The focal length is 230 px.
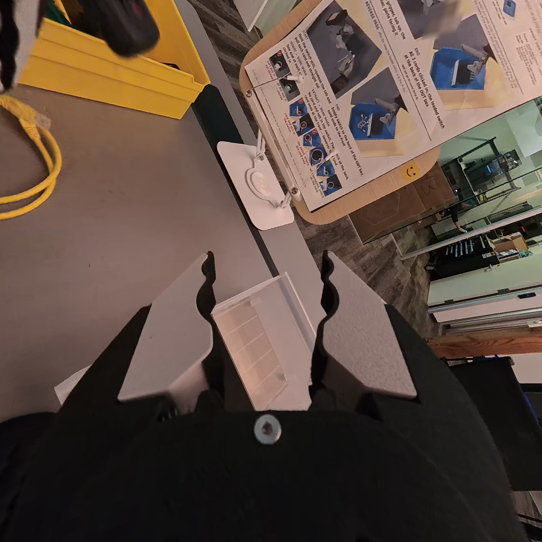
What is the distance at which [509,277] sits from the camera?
3.293 metres

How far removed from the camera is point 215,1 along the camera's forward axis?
2.300 meters

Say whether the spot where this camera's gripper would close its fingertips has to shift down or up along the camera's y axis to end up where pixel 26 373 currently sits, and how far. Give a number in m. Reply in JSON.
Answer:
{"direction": "down", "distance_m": 0.113}

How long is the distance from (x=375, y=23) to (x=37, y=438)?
64.5cm

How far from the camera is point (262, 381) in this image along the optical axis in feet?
1.310

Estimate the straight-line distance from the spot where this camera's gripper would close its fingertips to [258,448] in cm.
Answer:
11.7

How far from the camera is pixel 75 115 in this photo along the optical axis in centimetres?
33.2

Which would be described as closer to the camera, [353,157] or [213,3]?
[353,157]

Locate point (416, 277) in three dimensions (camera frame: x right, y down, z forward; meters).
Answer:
(2.482, 0.118, 3.886)

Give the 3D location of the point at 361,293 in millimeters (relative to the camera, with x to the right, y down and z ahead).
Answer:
(39, 10, 97)

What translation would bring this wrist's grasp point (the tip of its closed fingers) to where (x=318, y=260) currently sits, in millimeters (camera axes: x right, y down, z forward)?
(415, -83, 1832)

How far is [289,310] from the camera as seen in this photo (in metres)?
0.389

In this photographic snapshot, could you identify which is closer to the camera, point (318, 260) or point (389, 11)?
point (389, 11)

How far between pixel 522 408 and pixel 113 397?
975mm

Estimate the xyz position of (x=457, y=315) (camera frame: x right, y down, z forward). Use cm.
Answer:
(281.7, 67.2, 343.5)

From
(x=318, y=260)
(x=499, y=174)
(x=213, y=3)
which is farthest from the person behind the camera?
(x=499, y=174)

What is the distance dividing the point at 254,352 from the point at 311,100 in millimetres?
445

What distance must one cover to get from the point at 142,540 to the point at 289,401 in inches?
17.15

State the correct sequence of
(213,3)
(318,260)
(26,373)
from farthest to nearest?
1. (213,3)
2. (318,260)
3. (26,373)

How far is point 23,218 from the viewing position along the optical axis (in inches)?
10.18

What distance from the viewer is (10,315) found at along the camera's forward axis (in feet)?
0.751

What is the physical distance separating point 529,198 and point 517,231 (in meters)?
0.930

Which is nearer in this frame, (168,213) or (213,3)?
(168,213)

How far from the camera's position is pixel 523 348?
205.6 centimetres

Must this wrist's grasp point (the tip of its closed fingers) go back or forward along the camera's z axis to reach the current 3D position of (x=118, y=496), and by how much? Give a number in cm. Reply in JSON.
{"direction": "back", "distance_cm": 11.3}

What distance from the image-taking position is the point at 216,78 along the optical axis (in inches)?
23.39

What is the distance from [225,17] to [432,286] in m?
4.903
